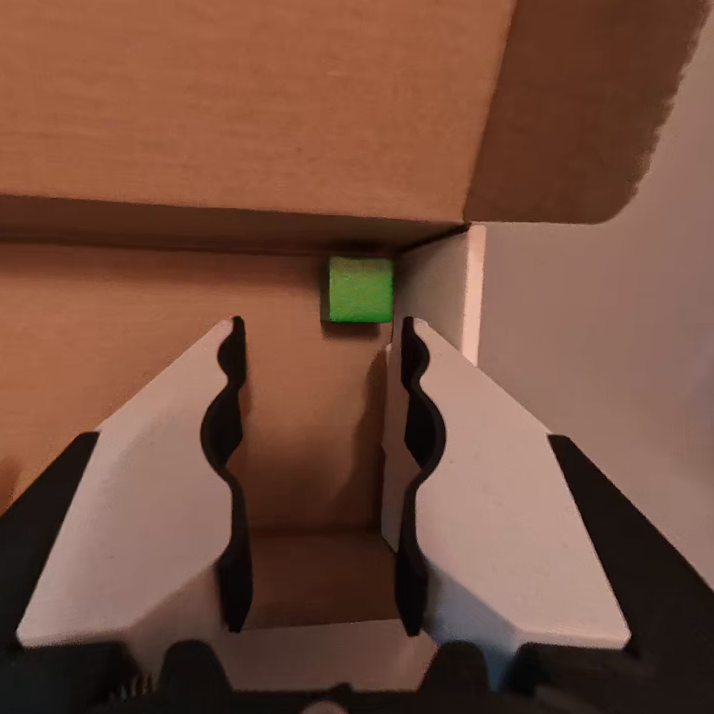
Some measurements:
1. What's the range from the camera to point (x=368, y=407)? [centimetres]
18.9 centimetres
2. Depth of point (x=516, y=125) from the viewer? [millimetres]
110 millimetres
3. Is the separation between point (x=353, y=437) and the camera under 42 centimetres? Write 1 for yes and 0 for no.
1
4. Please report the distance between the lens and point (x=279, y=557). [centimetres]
16.8 centimetres
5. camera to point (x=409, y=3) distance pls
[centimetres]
10.2 centimetres
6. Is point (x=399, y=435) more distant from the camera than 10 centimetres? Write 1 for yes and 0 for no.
1
